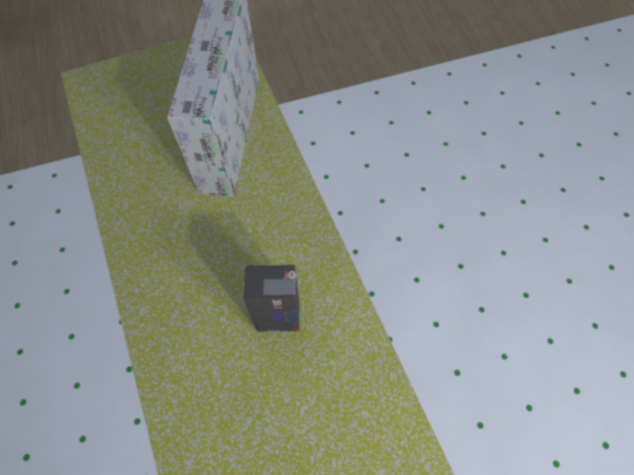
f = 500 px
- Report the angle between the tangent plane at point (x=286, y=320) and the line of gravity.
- 0 deg.
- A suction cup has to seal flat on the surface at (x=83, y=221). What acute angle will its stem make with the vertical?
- 0 deg.
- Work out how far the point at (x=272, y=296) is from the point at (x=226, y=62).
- 21cm.
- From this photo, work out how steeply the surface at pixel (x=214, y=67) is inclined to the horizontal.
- 0 deg.
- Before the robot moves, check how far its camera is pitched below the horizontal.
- 64 deg.
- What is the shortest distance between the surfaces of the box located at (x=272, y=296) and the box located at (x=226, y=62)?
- 12cm.
